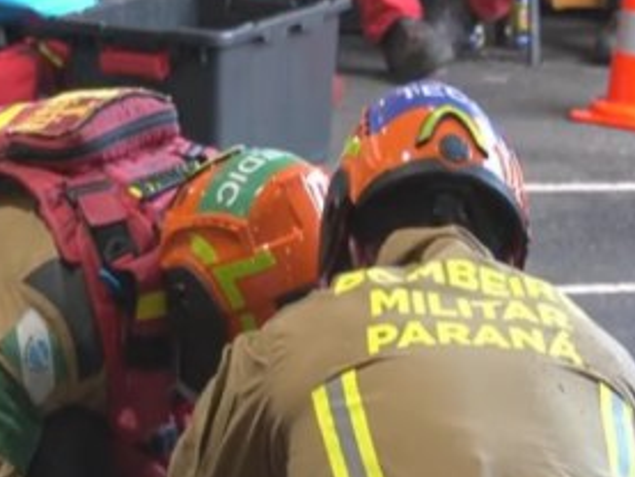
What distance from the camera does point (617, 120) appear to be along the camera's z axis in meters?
8.32

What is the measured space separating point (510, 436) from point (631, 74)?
18.4 ft

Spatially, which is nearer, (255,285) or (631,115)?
(255,285)

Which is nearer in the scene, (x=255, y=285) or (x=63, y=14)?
(x=255, y=285)

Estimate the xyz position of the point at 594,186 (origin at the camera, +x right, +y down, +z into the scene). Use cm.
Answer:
(84, -16, 757)

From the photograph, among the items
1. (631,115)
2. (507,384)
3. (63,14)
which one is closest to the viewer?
(507,384)

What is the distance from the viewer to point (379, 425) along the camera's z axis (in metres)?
2.88

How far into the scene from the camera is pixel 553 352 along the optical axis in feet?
9.76

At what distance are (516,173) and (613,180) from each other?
14.5ft

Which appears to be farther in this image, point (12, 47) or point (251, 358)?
point (12, 47)

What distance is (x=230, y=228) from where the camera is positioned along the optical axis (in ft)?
11.0

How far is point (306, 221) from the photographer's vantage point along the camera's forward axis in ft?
11.0

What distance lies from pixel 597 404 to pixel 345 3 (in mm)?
4399

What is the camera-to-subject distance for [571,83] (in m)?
8.93

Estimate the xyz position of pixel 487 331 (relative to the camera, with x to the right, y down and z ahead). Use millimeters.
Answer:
(200, 109, 2959)

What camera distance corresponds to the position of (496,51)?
30.9 ft

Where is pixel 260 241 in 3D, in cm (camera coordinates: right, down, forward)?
(-8, 0, 334)

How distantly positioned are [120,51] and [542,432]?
158 inches

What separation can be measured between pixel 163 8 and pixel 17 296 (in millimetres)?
3948

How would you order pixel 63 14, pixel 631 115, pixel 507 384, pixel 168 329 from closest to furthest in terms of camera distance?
pixel 507 384, pixel 168 329, pixel 63 14, pixel 631 115

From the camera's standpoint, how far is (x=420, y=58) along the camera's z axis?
855cm

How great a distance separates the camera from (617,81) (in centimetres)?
839

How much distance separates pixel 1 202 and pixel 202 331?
1.18ft
